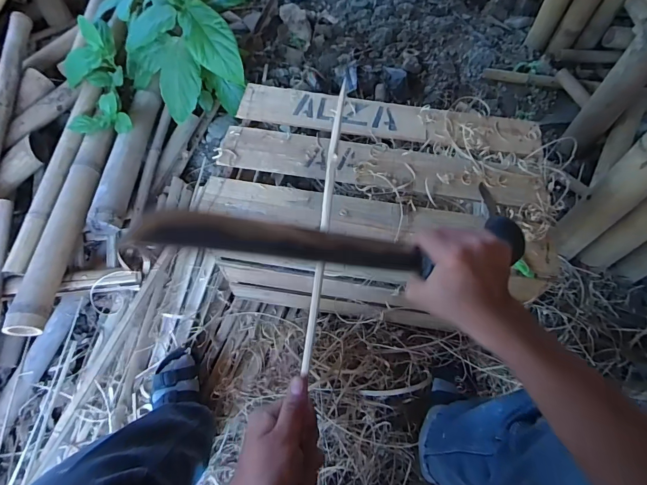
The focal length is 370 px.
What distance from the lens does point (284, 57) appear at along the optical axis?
1379mm

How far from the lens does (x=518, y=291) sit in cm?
60.0

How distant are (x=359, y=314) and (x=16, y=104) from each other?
42.98 inches

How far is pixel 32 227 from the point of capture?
0.895 m

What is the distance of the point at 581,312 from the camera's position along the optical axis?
813 millimetres

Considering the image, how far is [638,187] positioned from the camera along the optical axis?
690 millimetres

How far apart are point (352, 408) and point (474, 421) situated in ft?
0.908

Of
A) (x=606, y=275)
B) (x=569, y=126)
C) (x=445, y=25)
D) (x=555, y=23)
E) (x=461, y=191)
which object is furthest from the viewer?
(x=445, y=25)

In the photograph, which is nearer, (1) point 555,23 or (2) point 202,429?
(2) point 202,429

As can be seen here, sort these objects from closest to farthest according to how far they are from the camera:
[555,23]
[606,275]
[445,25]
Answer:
[606,275] → [555,23] → [445,25]

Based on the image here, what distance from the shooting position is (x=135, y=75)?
1106mm

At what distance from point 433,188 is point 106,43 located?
0.981 meters

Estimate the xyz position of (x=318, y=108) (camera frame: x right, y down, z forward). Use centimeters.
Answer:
(-0.9, -26.3, 72.0)

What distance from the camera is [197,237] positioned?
31.7 centimetres

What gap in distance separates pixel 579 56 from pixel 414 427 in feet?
4.629

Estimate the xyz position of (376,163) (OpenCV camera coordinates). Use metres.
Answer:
(0.096, -0.141, 0.657)

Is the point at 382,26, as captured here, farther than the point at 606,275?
Yes

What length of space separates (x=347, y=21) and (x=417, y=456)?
149.1 cm

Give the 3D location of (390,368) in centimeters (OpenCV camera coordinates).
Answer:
(14.5, 27.1, 79.0)

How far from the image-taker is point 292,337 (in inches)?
33.65

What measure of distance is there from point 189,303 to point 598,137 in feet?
4.240

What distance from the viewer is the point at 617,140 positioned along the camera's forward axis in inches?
41.54

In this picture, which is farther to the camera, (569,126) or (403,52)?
(403,52)
